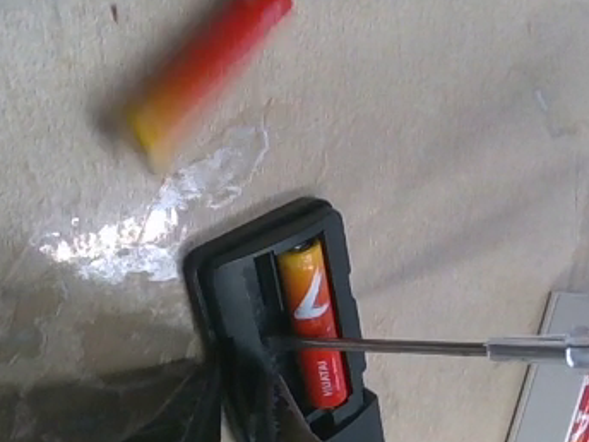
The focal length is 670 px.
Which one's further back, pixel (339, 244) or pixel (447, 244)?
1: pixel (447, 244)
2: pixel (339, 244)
1
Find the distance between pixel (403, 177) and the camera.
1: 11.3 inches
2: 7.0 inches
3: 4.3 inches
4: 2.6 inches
2
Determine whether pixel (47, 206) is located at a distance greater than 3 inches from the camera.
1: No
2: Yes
2
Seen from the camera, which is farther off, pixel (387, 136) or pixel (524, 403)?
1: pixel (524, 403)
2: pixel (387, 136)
1
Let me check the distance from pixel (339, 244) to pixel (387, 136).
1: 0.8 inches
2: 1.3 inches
2
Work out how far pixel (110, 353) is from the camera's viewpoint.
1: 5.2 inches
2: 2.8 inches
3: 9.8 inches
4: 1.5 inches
1
